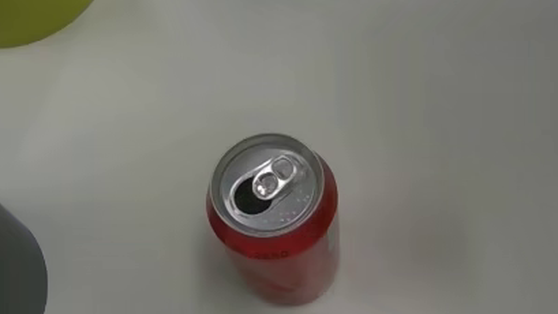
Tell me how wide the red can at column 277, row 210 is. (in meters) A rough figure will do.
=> Roughly 0.06 meters.
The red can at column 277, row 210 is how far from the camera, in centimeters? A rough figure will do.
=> Roughly 25 centimeters.
